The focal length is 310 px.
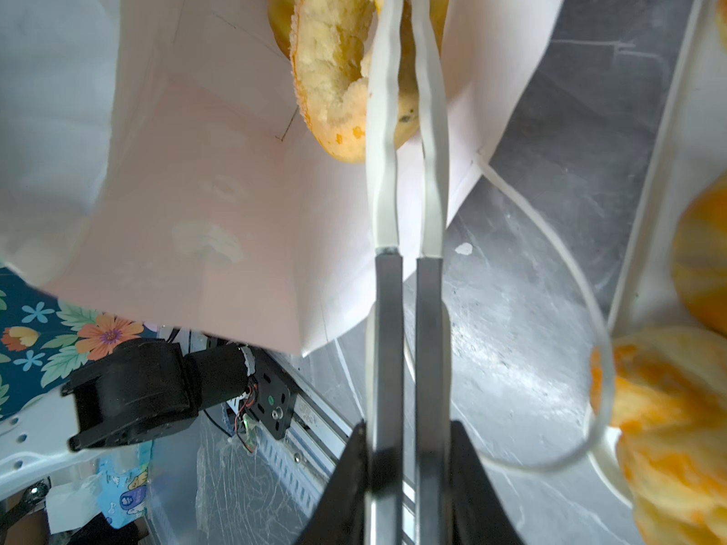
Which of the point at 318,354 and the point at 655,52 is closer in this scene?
the point at 655,52

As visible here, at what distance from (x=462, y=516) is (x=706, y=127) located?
191 millimetres

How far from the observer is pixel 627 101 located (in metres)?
0.14

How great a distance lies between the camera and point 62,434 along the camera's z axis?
11.72 inches

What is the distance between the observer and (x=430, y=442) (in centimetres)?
7.4

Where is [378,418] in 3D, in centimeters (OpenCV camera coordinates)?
(0.5, 3.3, 7.6)

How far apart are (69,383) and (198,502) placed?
359mm

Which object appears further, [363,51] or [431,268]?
[363,51]

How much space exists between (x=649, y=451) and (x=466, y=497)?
100 millimetres

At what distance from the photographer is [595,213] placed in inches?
6.24

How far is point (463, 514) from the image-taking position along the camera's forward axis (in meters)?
0.06

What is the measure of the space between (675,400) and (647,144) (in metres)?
0.12

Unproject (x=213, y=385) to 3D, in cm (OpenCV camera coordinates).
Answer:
(-16.1, 11.7, 37.0)

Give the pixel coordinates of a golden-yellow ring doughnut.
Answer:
(326, 70)

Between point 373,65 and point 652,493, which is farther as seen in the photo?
point 652,493

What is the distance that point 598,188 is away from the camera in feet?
0.51

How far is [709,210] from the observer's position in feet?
0.34

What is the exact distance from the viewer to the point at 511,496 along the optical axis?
202 millimetres
